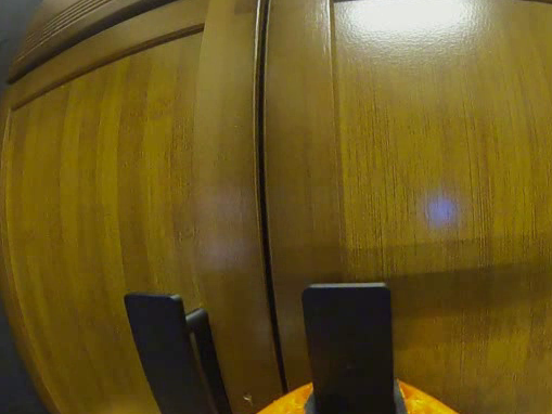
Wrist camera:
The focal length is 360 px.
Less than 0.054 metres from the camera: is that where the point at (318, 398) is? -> No
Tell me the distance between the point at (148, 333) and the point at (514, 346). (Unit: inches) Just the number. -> 6.3
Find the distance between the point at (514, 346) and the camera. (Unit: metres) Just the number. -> 0.114
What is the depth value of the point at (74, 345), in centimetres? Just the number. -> 20.2
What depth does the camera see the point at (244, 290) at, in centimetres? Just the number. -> 15.4
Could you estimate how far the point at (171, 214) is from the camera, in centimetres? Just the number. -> 16.9
